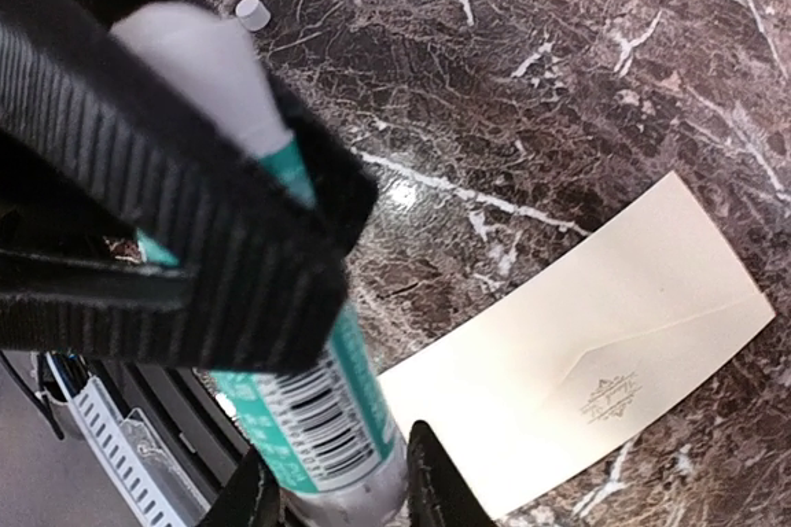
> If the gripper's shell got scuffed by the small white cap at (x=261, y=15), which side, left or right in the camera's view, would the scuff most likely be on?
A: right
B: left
B
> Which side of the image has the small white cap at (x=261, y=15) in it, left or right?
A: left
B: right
A
